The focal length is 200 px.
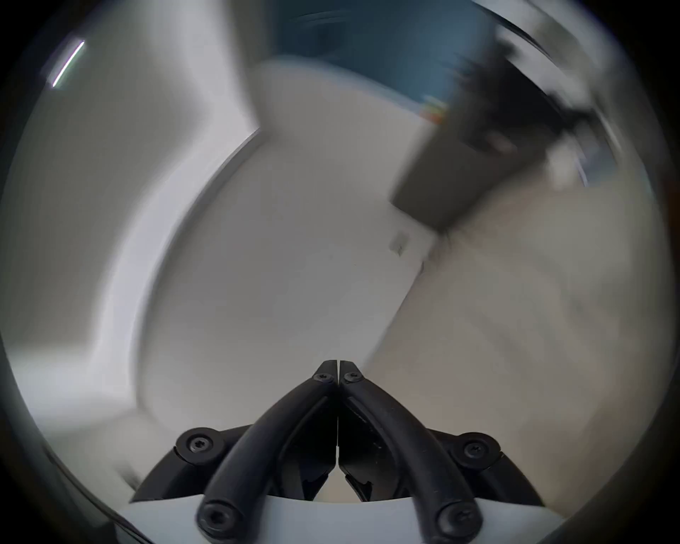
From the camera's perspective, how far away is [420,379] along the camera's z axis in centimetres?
70.0

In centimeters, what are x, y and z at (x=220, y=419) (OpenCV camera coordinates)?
(-106.8, 130.1, 127.2)

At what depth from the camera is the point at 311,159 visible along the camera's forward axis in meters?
1.580

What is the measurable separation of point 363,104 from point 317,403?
1.225 meters

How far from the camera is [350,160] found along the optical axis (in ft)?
4.458

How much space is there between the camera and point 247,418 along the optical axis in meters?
1.286

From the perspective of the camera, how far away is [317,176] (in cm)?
156.9

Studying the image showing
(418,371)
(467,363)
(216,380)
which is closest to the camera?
(467,363)

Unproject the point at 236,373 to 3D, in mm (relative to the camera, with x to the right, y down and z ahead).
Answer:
(-831, 802, 1346)

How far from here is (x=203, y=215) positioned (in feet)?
4.928

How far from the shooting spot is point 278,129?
1.338 metres

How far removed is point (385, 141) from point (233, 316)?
1629 mm

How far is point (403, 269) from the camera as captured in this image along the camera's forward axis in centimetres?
146.8

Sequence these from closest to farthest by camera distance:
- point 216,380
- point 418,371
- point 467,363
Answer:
1. point 467,363
2. point 418,371
3. point 216,380

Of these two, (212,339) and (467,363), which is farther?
(212,339)

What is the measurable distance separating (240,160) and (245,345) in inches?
64.27

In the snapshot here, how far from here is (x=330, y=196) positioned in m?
1.545

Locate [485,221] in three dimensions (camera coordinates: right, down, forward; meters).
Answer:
(0.677, -0.243, 0.765)

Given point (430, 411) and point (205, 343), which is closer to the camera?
point (430, 411)

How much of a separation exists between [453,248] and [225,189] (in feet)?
6.227

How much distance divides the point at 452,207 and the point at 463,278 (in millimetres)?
598

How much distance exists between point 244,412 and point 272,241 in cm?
145.1

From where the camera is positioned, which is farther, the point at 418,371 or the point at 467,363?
the point at 418,371
